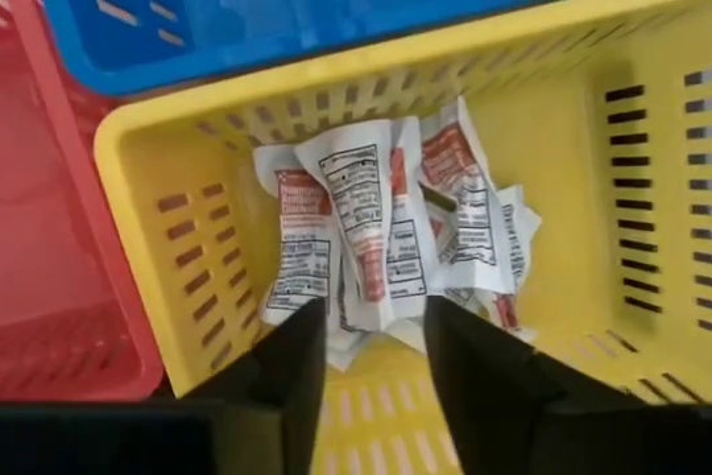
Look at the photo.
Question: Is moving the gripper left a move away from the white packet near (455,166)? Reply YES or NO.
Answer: YES.

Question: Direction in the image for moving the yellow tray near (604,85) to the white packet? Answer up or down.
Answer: Down.

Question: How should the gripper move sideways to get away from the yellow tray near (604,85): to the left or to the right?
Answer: Left.

